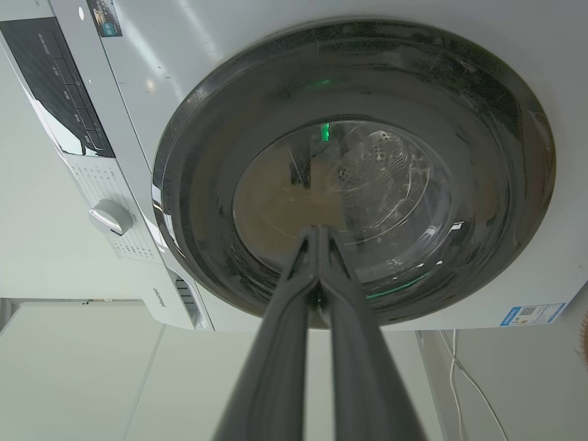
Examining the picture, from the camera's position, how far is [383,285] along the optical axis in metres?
0.527

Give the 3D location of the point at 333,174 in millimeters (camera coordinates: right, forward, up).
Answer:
(57, 437, 67)

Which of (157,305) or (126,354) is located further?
(126,354)

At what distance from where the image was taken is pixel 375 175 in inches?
17.03

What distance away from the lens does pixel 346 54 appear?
26.4 centimetres

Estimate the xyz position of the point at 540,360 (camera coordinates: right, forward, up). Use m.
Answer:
(0.590, 0.671, -0.337)

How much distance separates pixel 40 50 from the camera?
1.145 ft

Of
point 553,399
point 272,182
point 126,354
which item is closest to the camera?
point 272,182

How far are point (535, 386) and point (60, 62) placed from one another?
3.623 ft

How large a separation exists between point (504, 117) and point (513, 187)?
0.099 meters

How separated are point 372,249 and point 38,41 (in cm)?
52.7

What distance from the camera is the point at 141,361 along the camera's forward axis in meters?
1.615

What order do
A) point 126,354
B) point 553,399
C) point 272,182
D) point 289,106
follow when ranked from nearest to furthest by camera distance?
1. point 289,106
2. point 272,182
3. point 553,399
4. point 126,354

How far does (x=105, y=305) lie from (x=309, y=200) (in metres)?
1.866

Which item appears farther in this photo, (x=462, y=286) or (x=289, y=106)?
(x=462, y=286)

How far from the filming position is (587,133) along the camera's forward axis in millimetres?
347

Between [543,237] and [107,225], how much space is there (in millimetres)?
683

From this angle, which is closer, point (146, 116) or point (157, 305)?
point (146, 116)

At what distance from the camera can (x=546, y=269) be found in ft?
1.646

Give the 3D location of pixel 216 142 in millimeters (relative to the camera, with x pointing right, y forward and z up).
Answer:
(-83, 328, 84)

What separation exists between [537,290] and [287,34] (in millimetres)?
616

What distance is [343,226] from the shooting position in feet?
1.635

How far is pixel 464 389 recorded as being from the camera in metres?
1.062
